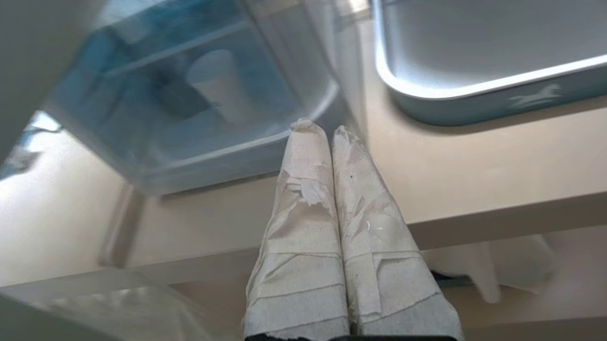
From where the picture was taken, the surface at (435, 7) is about six hundred eighty-eight millimetres away.
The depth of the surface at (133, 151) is six hundred thirty-six millimetres.
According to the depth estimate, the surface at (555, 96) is four hundred eighty-seven millimetres from the camera.
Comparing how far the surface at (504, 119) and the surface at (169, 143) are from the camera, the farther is the surface at (169, 143).
